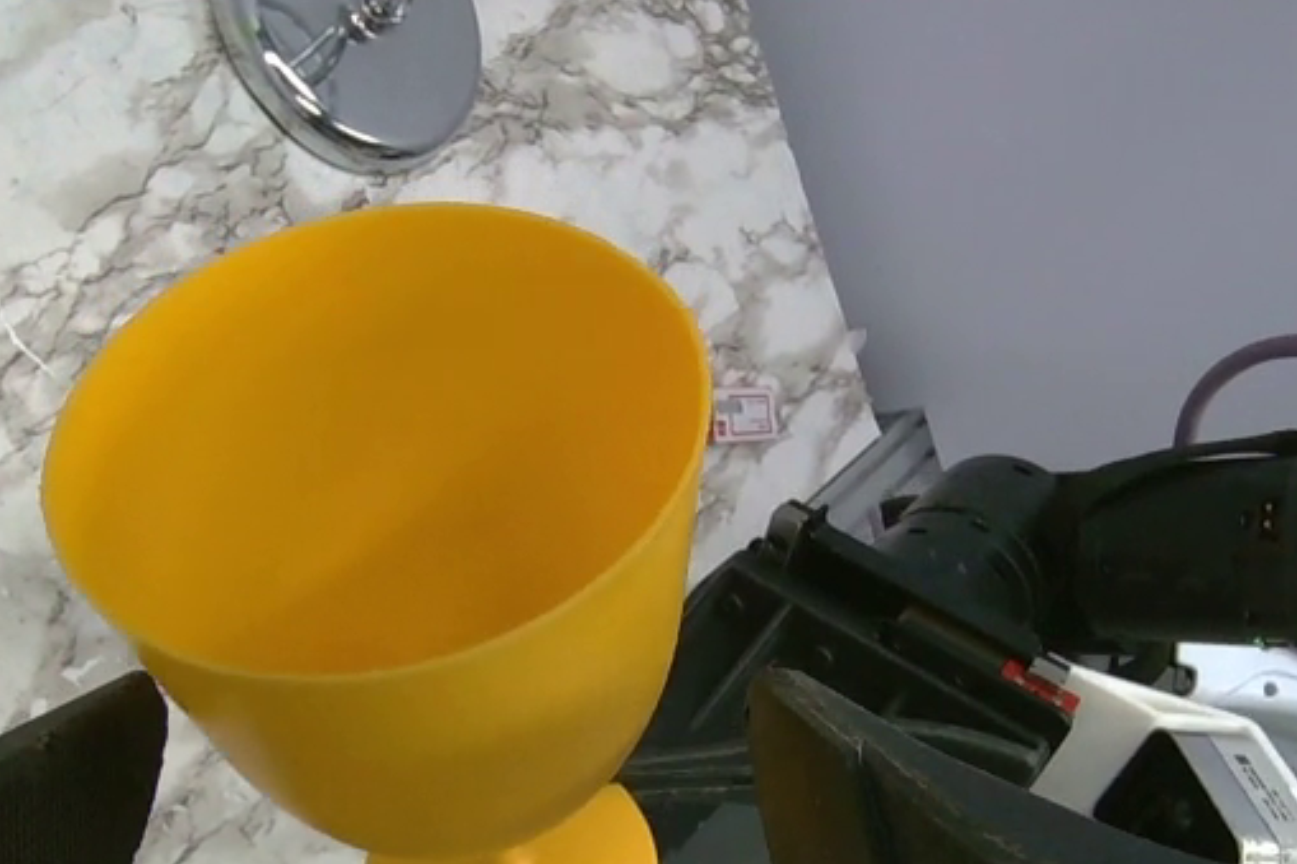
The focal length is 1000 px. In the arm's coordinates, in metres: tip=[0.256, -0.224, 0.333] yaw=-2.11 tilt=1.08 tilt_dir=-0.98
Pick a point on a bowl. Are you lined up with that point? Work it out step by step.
Bowl: pixel (380, 528)
Where the gripper would land, going straight down: (455, 690)
Gap right in the picture ≈ 0.008 m (measured parallel to the ground, though from here the point appears left of the landing spot)
Gap up in the picture ≈ 0.027 m
Picture right, in the arm's axes = (cos(yaw), sin(yaw)) = (cos(-2.11), sin(-2.11)) = (-0.513, -0.858)
Picture up, in the arm's axes = (-sin(yaw), cos(yaw)) = (0.858, -0.513)
Move = gap right × picture right + gap up × picture up = 0.008 × (-0.513, -0.858) + 0.027 × (0.858, -0.513) = (0.019, -0.021) m
New position = tip + move = (0.256, -0.224) + (0.019, -0.021) = (0.275, -0.245) m
Length of the move = √(0.019² + (-0.021)²) = 0.028 m
Lined up (within 0.02 m)? 0.028 ≥ 0.02, so no
